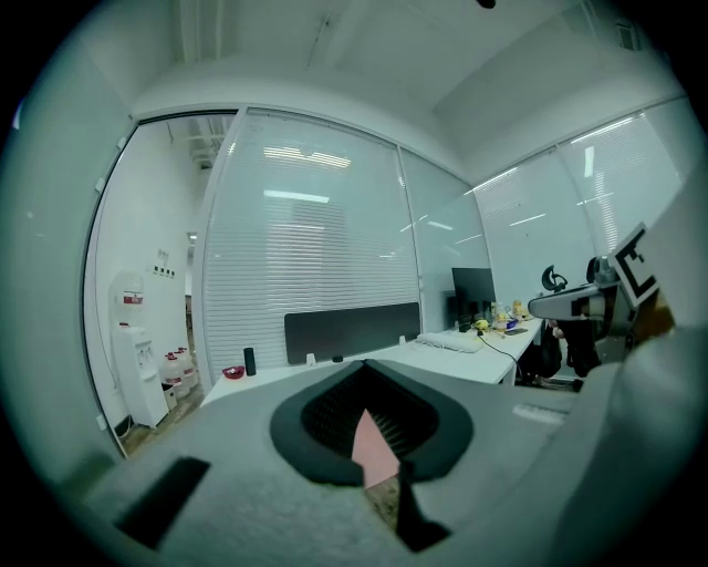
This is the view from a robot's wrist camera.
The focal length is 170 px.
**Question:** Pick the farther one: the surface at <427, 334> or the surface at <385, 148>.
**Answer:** surface at <385, 148>

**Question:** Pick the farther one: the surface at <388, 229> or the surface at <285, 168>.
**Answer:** surface at <388, 229>

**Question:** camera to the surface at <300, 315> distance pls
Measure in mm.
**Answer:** 732

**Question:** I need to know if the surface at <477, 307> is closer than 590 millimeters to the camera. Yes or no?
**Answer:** No

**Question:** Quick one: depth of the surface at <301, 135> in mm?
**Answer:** 860

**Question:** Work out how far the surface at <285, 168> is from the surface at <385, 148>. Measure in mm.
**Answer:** 837

